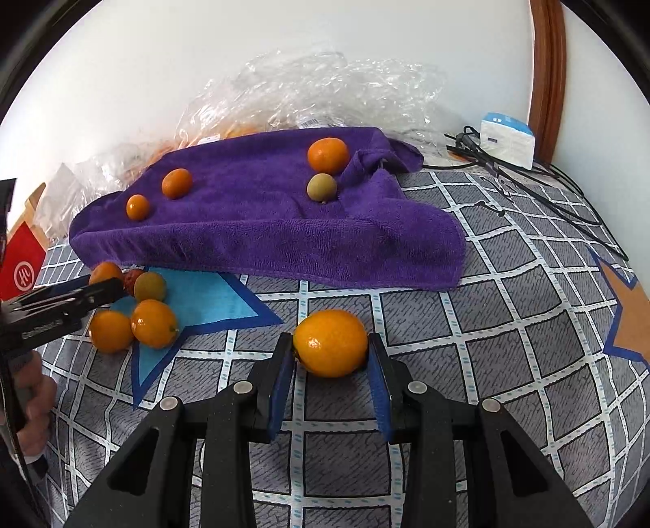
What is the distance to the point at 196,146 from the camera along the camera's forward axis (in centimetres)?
30.0

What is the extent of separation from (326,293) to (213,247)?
0.268 feet

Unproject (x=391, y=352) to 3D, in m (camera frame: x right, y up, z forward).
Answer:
(0.031, -0.039, 0.121)

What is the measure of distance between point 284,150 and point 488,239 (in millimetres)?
253

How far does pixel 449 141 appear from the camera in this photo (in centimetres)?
31.0

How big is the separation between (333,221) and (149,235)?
0.481ft

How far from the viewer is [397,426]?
0.061 m

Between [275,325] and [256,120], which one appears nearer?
[275,325]

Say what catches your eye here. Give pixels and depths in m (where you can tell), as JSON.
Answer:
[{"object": "purple towel", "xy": [264, 228], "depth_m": 0.140}, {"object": "small greenish fruit", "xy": [322, 187], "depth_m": 0.197}, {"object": "white box", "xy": [508, 140], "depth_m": 0.249}, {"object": "yellow-orange citrus", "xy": [331, 343], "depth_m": 0.100}, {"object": "red package", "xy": [20, 268]}]

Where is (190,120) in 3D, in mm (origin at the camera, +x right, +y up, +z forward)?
(-245, 276, 326)

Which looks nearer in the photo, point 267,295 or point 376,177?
point 267,295

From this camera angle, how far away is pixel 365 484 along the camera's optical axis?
78mm

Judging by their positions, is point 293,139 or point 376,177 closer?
point 376,177

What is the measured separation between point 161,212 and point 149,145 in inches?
10.03

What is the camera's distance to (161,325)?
123 millimetres

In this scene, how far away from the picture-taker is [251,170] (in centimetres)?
27.0

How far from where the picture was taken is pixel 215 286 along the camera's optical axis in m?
0.162

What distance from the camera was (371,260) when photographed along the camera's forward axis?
14.0 cm
